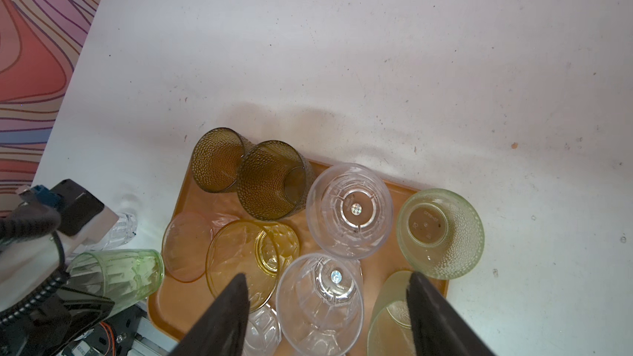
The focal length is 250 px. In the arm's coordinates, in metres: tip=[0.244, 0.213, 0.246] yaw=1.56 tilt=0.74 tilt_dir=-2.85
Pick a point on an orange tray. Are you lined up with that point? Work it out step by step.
Orange tray: at (179, 304)
Where the gripper would land if lowered straight down: (369, 232)
Offset right in the picture ≈ -0.277 m
Offset up in the picture ≈ -0.099 m
Picture right, in the arm's axes = (cos(yaw), sin(yaw)) = (cos(1.56), sin(1.56)) = (0.011, 1.000)
Picture up, in the arm's axes = (-sin(yaw), cos(yaw)) = (-1.000, 0.011)
Move = offset right × picture right + offset up × picture up = -0.277 × (0.011, 1.000) + (-0.099) × (-1.000, 0.011) = (0.096, -0.278) m
New position = tip + move = (0.244, 0.213) + (0.096, -0.278) = (0.340, -0.065) m
Distance to move = √(0.096² + (-0.278)²) = 0.294 m
Lined up (within 0.02 m)? 0.294 ≥ 0.02, so no
